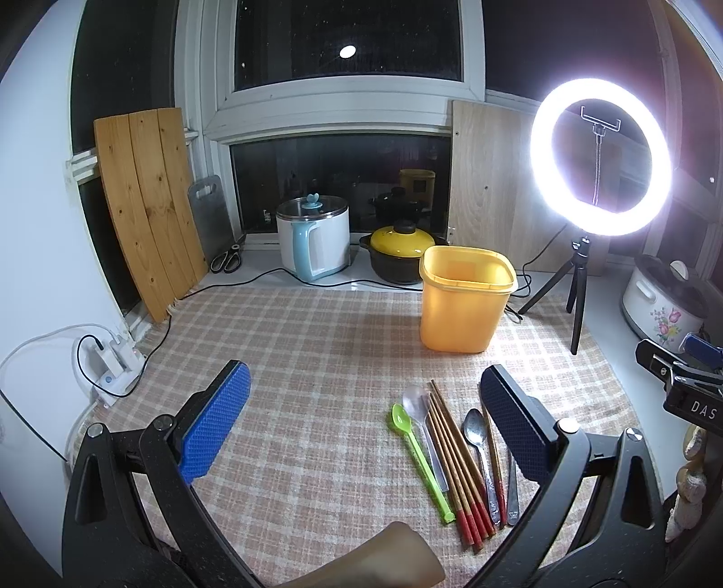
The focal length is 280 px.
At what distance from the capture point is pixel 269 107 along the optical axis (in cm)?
55.2

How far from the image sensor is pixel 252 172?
71.2cm

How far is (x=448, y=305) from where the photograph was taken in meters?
0.372

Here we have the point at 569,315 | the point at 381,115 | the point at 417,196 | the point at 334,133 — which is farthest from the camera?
the point at 417,196

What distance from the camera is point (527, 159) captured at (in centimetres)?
53.2

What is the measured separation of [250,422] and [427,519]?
9.97 inches

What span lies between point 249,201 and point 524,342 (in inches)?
31.30

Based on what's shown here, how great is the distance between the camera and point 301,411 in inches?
13.43

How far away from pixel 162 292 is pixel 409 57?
30.45 inches

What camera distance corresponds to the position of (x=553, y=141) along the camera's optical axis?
0.325 metres

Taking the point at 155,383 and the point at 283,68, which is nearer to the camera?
the point at 155,383

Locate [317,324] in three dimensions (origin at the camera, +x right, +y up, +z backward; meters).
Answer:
(-0.082, -0.069, -0.493)

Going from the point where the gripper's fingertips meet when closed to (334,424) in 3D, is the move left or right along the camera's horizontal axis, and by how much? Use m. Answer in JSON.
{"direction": "left", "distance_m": 0.036}

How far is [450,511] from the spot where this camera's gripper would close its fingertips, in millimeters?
247

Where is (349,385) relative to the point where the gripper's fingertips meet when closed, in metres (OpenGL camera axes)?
(-0.020, -0.106, -0.250)

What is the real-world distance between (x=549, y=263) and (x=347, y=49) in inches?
29.95

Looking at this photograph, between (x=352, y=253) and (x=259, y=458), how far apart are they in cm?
54.6

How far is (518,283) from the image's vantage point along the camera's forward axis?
1.982 ft

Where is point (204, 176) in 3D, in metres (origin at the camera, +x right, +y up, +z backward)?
(-0.436, 0.303, -0.634)

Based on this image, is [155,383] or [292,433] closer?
[292,433]

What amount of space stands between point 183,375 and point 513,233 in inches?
30.25

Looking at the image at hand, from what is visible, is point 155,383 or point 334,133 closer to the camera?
point 155,383

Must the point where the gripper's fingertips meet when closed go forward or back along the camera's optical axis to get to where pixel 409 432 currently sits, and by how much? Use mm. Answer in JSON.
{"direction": "forward", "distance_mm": 178}

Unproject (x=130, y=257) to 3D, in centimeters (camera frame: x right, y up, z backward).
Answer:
(-44.6, 5.5, -39.4)

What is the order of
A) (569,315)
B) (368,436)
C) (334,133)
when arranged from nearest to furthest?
1. (368,436)
2. (569,315)
3. (334,133)

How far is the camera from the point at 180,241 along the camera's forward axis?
54.6 centimetres

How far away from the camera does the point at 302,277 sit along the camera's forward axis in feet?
1.914
